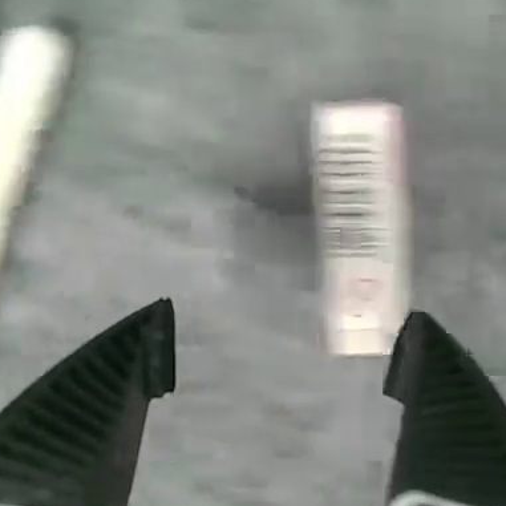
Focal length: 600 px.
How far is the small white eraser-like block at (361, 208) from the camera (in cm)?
13.9
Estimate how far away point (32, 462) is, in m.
0.08
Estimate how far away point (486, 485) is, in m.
0.08
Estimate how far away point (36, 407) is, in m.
0.09
